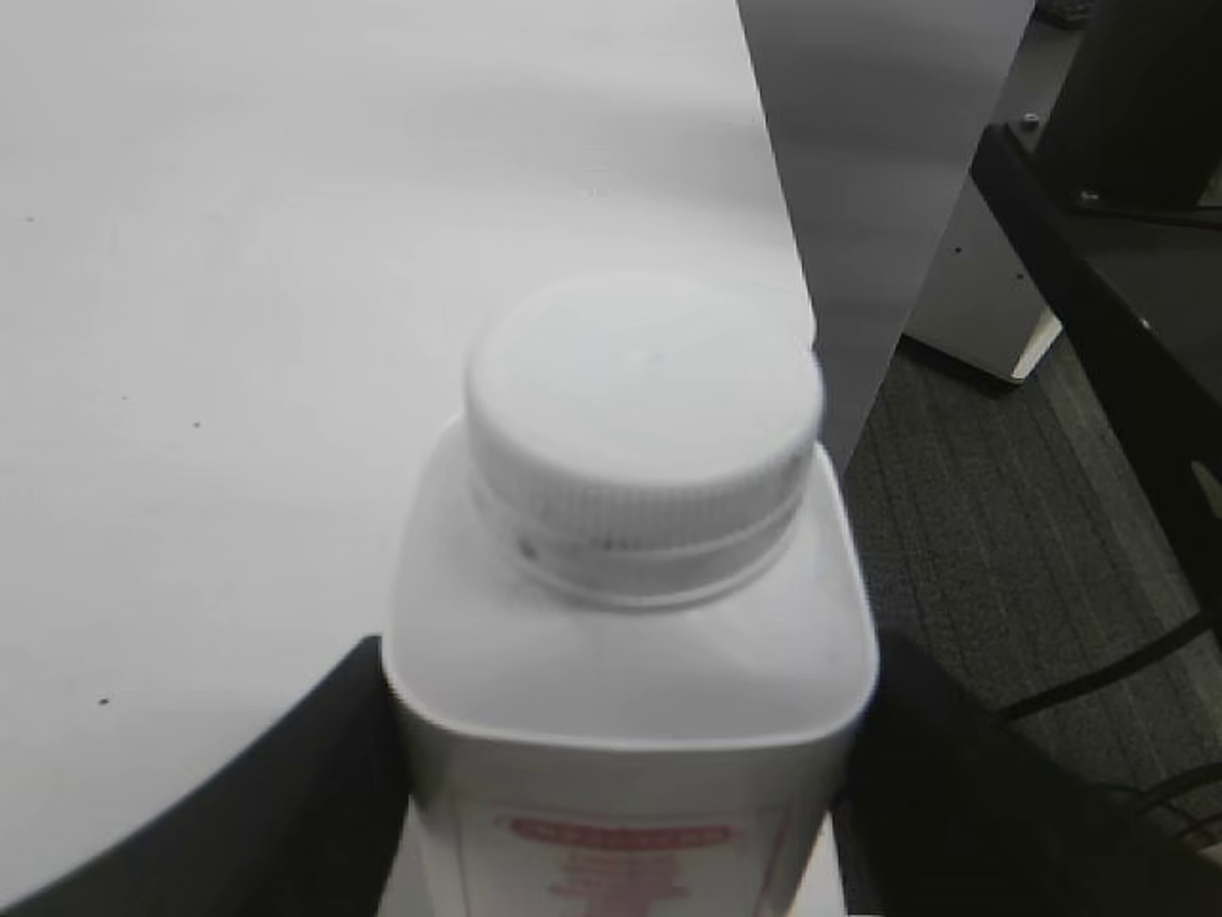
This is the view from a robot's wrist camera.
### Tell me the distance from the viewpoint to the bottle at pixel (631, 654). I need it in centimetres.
10.1

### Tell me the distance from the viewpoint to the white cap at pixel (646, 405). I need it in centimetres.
9.8

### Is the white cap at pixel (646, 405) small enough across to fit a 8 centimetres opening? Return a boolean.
true

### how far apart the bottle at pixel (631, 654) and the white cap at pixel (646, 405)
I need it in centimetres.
2.7

